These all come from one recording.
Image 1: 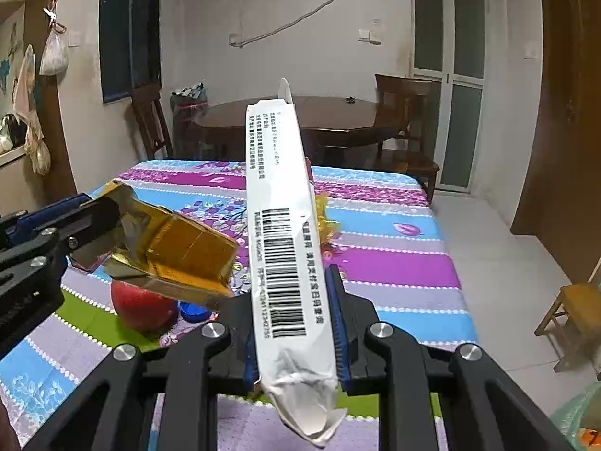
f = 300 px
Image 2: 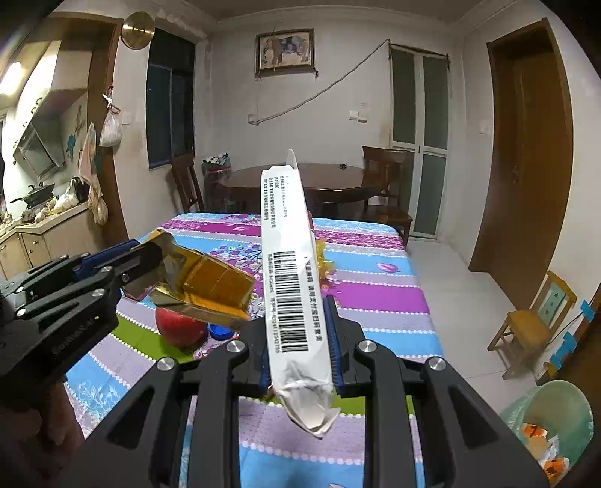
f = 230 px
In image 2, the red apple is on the left.
